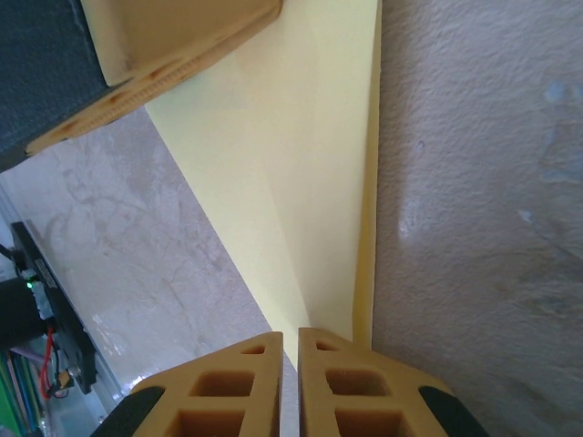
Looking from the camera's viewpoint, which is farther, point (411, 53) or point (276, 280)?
point (276, 280)

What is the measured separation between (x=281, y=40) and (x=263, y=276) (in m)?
0.064

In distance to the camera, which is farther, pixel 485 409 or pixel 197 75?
pixel 197 75

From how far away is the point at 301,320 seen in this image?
101 millimetres

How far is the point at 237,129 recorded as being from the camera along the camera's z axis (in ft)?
0.326

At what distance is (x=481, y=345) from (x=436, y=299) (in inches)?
0.44

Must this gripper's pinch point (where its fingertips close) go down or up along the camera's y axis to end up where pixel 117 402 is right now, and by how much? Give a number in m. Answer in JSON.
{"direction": "down", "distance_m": 0.120}

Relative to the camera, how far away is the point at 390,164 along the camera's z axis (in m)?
0.071

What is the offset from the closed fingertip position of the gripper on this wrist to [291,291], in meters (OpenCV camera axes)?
(0.000, -0.013, 0.007)

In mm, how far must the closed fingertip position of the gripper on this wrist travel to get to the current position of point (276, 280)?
19

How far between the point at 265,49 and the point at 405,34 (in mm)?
34

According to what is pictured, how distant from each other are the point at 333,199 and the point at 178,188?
2.85 inches

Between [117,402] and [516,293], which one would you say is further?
[117,402]

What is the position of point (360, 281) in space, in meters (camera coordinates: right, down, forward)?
(0.016, 0.015, 0.082)

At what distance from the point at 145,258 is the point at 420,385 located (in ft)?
0.462

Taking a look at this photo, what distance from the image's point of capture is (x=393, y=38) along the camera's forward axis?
6.4 cm

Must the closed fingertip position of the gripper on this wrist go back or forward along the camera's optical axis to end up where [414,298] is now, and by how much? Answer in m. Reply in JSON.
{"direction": "back", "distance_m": 0.019}

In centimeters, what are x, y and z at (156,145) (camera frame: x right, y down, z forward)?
(-5.1, -2.7, 13.6)

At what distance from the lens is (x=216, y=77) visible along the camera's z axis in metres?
0.100

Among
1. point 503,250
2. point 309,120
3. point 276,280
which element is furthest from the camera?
point 276,280

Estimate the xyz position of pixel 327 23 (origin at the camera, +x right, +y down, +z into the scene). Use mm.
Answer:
(8, -38, 71)

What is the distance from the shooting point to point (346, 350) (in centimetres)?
7.8

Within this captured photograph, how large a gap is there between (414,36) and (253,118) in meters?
0.044

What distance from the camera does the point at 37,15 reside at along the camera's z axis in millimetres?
52

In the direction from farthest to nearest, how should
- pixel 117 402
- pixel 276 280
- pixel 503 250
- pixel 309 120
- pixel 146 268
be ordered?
pixel 117 402 > pixel 146 268 > pixel 276 280 > pixel 309 120 > pixel 503 250

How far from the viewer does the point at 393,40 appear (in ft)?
0.212

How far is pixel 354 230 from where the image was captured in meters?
0.080
